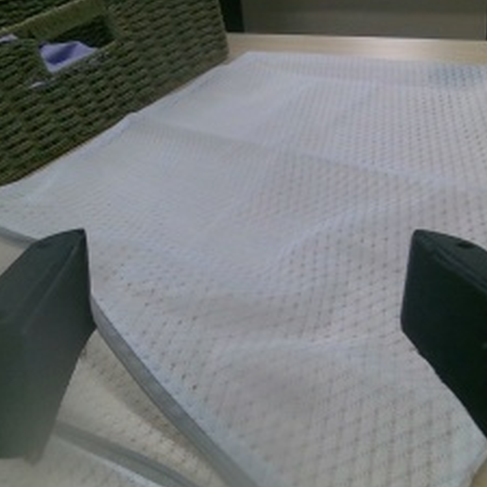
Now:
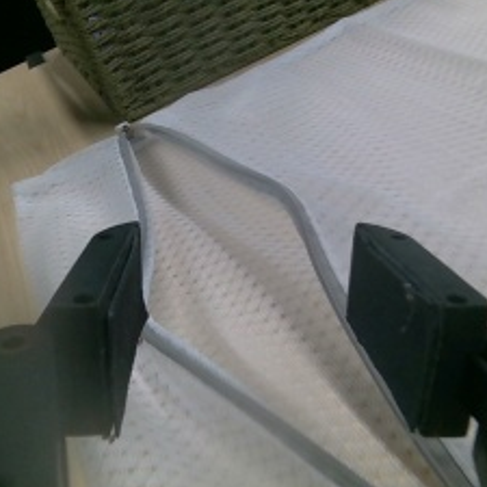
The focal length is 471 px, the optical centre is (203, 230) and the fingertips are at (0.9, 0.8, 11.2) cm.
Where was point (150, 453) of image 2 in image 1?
out of view
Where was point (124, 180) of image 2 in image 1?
out of view
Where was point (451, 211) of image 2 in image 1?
[203, 248]
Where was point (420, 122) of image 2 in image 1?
[183, 187]
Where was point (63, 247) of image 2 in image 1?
out of view
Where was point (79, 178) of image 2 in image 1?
out of view
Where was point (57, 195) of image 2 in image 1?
out of view
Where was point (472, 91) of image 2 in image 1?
[219, 161]
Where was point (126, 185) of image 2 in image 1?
out of view
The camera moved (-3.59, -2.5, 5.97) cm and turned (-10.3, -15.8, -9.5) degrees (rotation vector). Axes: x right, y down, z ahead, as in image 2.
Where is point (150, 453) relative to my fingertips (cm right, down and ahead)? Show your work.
In image 1: out of view, so can't triangulate
Depth by eye ~ 17.5 cm
Right of the camera = (x - centre x) * depth / focal length = (150 - 203) * 17.5 / 471 = -2.0 cm
Down from the camera = (y - centre y) * depth / focal length = (453 - 230) * 17.5 / 471 = 8.3 cm
From the fingertips = (right, down, depth) - fingertips = (-2.0, 8.3, 17.5) - (0.9, 0.8, 11.2) = (-2.9, 7.5, 6.3) cm
Between the fingers? no
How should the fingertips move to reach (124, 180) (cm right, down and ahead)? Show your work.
In image 1: out of view, so can't triangulate
Depth by eye ~ 29.3 cm
Right of the camera = (x - centre x) * depth / focal length = (124 - 203) * 29.3 / 471 = -4.9 cm
Down from the camera = (y - centre y) * depth / focal length = (180 - 230) * 29.3 / 471 = -3.1 cm
From the fingertips = (right, down, depth) - fingertips = (-4.9, -3.1, 29.3) - (0.9, 0.8, 11.2) = (-5.8, -3.9, 18.1) cm
Between the fingers? no
